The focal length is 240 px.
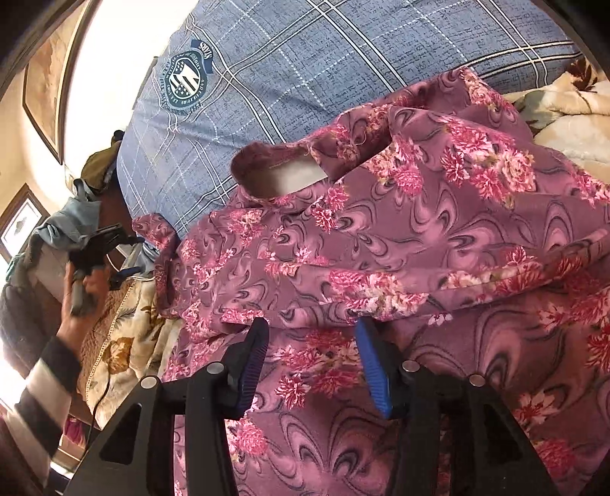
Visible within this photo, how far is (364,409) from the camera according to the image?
3.45 inches

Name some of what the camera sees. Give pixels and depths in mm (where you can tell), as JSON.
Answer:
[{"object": "blue plaid pillow", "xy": [305, 76], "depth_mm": 198}, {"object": "pink floral garment", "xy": [419, 236]}, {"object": "cream leaf-print blanket", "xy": [564, 115]}]

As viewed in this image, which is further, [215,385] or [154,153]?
[154,153]

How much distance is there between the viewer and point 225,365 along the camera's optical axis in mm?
77

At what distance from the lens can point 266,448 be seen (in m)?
0.10

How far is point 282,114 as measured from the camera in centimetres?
23.4

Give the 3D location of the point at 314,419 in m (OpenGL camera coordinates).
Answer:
(0.003, -0.079, -0.097)

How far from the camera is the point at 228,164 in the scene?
30.5 cm

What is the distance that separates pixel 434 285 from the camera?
93mm

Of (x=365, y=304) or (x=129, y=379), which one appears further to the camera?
(x=129, y=379)

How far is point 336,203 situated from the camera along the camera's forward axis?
7.01 inches

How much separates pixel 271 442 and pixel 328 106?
11.32 inches

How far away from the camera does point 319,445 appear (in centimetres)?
8.7

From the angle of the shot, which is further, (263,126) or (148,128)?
(148,128)

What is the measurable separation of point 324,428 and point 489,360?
3.16 inches

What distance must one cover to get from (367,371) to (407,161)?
0.414 feet

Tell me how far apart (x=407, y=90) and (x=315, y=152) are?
97mm

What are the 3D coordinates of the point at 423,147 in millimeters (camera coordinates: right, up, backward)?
(69, 67, -116)
